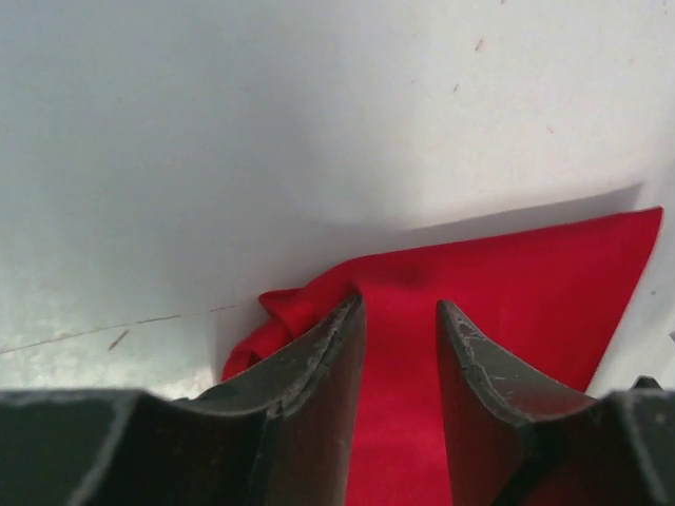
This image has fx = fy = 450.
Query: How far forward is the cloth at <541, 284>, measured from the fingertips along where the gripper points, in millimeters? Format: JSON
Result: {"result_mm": 42}
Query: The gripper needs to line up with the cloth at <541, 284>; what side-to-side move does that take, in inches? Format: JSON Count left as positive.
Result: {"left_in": -2.7}
